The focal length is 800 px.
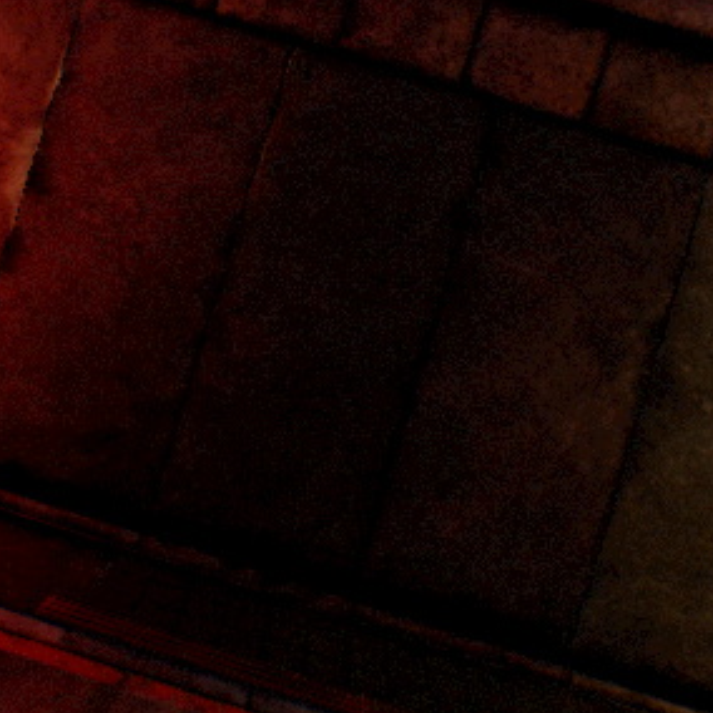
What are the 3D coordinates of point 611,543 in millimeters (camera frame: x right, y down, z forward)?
(2313, 1593, 7922)

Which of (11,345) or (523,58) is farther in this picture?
(11,345)

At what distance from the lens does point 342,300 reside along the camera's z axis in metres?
7.52

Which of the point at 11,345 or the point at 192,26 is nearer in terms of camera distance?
the point at 192,26

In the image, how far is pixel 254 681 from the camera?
6.41 m

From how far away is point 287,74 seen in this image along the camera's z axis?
7.12m

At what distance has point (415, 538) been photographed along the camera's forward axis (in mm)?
7891

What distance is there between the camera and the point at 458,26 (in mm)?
7023

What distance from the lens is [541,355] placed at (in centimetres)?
762

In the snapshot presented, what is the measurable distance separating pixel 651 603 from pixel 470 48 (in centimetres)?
533

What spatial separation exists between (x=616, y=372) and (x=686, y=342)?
0.70 metres

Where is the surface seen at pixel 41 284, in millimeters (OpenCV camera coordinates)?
(-2947, -711, 7448)

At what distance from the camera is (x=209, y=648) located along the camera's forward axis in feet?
21.6

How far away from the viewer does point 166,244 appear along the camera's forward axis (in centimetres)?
739

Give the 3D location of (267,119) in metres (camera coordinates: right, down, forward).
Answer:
(-0.83, -2.24, 7.21)

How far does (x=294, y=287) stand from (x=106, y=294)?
5.77 feet

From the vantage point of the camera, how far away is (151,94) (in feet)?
23.4

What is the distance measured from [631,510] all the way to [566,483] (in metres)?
0.64

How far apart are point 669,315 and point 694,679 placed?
3279mm

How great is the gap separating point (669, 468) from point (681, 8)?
13.7ft
